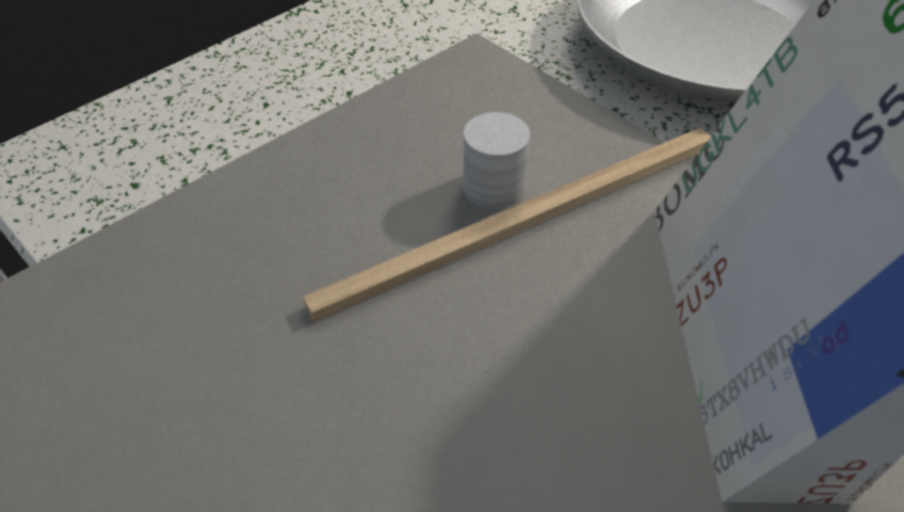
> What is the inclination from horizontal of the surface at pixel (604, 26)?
32°.
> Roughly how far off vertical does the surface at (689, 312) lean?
18°.
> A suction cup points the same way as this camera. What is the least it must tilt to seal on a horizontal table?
41°.
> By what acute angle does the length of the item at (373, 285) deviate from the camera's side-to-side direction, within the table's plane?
30°.
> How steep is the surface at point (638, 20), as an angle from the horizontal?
0°.
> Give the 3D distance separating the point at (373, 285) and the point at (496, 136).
8 centimeters.
